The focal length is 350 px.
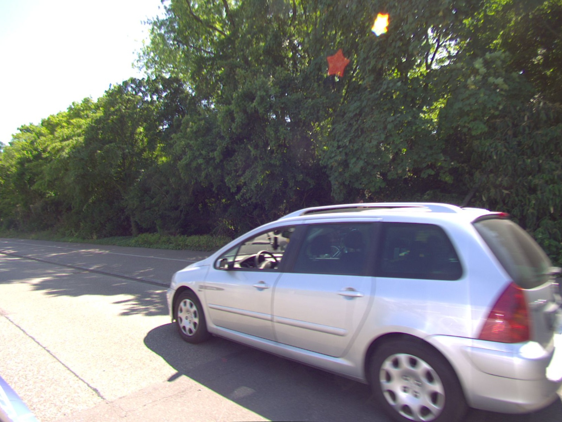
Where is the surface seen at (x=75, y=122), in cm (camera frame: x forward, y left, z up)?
(2649, 1570, 652)

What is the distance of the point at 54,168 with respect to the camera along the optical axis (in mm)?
28602

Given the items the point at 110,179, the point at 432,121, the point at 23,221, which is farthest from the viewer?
the point at 23,221

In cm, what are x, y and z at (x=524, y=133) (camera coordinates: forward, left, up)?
(809, -558, 171)

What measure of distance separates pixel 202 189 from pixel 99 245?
7379 millimetres

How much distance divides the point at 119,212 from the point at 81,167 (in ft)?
11.9

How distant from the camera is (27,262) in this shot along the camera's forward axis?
32.7ft

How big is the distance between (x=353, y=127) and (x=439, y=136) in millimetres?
2118

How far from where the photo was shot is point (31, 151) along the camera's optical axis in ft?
111

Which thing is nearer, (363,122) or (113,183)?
(363,122)

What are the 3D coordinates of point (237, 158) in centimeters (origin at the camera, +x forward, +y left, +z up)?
(1309, 160, 192)

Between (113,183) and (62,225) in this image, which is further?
(62,225)

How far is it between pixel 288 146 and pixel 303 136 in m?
1.35

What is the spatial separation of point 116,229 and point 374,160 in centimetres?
1861

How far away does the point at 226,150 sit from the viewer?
1392 centimetres

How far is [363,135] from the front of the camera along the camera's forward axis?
9087 mm

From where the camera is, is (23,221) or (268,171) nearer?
(268,171)

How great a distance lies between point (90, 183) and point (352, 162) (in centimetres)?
2306

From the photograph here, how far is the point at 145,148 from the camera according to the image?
970 inches

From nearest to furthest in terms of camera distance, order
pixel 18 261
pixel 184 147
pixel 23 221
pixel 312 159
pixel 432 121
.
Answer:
1. pixel 432 121
2. pixel 18 261
3. pixel 312 159
4. pixel 184 147
5. pixel 23 221

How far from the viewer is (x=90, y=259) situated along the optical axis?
1130cm

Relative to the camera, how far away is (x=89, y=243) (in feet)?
53.2

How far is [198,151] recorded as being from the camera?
13062 mm
